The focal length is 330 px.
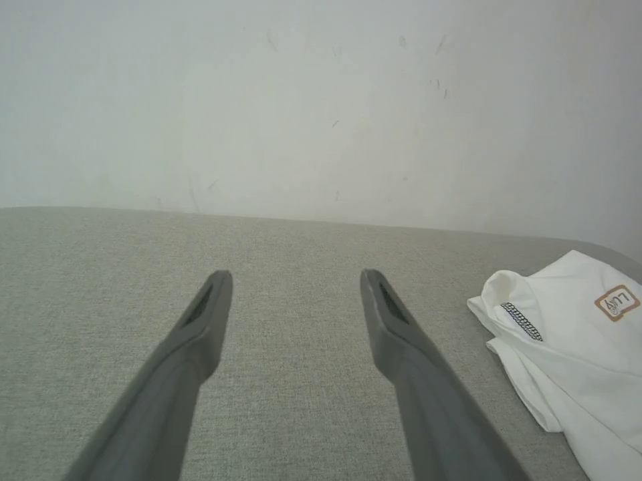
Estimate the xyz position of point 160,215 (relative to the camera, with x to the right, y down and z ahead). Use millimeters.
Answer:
(-215, -33, 434)

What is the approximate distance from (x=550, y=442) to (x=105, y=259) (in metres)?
0.397

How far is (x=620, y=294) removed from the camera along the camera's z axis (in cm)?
28.6

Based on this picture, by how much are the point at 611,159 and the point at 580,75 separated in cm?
21.9

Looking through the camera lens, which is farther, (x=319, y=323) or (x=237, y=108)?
(x=237, y=108)

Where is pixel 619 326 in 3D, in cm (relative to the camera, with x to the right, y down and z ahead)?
(24.1, 7.0, 27.1)

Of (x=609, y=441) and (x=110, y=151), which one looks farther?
(x=110, y=151)

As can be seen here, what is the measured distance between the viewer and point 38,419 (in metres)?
0.183

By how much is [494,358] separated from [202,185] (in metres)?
0.486

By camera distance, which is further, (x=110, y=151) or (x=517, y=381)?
(x=110, y=151)

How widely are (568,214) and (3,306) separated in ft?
3.088

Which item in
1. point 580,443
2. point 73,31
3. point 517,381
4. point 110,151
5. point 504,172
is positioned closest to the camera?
point 580,443

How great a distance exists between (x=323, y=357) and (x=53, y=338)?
19.5cm

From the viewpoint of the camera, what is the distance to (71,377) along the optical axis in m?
0.207

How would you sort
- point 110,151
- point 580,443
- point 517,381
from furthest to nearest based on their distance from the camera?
1. point 110,151
2. point 517,381
3. point 580,443

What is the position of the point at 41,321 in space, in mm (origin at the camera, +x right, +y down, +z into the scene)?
(-211, 62, 239)

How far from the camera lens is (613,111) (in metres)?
0.622

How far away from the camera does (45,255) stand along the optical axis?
1.023 ft

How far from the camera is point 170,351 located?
0.071m

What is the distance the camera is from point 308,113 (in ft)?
1.724

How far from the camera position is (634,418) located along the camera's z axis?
0.235 metres

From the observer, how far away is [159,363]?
0.224 feet

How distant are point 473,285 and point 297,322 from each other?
207mm
